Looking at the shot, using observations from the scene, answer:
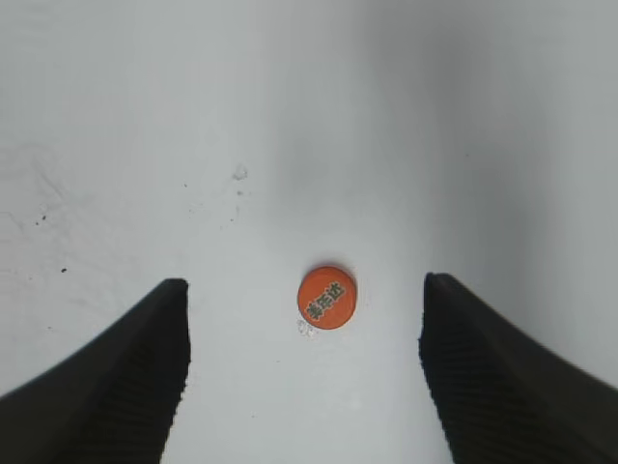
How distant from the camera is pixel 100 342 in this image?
87mm

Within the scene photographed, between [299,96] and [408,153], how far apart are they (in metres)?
0.059

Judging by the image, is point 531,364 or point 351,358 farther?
point 351,358

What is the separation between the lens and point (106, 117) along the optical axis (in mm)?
241

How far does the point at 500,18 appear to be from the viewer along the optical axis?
0.695 feet

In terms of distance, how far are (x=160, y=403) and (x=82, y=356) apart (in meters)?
0.024

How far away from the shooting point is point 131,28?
0.769 ft

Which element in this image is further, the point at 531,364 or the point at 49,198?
the point at 49,198

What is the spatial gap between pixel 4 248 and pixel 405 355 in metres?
0.219

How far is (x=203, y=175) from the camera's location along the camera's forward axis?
0.238 m

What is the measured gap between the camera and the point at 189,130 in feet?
0.777

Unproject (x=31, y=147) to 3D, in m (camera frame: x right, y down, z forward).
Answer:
(-0.146, -0.035, 0.249)

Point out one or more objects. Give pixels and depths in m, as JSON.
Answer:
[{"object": "cap", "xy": [325, 297], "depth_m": 0.226}]

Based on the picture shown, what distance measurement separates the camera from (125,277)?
0.820 ft

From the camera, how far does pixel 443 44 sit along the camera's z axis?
8.52 inches

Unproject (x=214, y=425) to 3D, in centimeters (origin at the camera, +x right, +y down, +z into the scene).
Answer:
(-5.1, 11.2, 25.2)

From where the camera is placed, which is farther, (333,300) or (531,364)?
(333,300)

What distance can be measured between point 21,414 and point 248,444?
0.677ft
